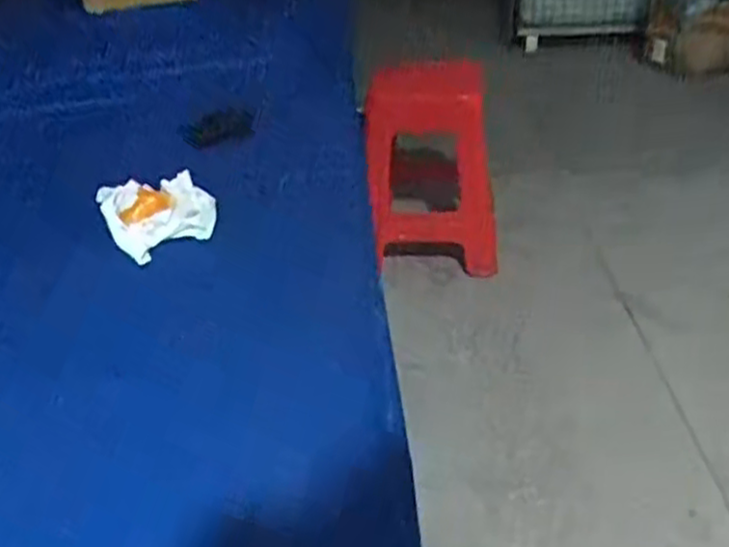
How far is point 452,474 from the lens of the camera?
4.641ft

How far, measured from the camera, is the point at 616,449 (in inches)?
58.31

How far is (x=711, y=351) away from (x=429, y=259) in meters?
0.693

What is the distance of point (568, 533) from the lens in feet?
4.507

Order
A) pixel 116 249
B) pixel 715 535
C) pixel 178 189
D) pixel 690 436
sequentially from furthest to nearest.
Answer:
pixel 690 436, pixel 715 535, pixel 178 189, pixel 116 249

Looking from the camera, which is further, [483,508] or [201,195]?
[483,508]

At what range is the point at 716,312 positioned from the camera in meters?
1.566

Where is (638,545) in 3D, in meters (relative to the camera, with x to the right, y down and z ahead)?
(0.490, 0.486, 1.353)

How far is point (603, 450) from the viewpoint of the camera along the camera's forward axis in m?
1.475

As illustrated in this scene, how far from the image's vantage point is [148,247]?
857mm

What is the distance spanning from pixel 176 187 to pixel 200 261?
0.109 meters

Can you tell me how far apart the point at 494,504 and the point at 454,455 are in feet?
0.368

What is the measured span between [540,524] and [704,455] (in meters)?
0.351

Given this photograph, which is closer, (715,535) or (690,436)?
(715,535)

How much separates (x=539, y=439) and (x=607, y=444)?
133 mm

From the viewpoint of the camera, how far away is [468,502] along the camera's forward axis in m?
1.395

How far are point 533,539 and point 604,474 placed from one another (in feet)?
0.667

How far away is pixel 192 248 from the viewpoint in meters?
0.880

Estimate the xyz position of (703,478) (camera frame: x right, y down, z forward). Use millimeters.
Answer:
(632, 382, 1413)

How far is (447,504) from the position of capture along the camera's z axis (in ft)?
4.556

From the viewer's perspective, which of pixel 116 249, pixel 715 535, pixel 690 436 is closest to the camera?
pixel 116 249

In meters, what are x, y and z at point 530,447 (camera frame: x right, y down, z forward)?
(0.324, 0.339, 1.476)

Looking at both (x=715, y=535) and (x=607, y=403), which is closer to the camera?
(x=715, y=535)
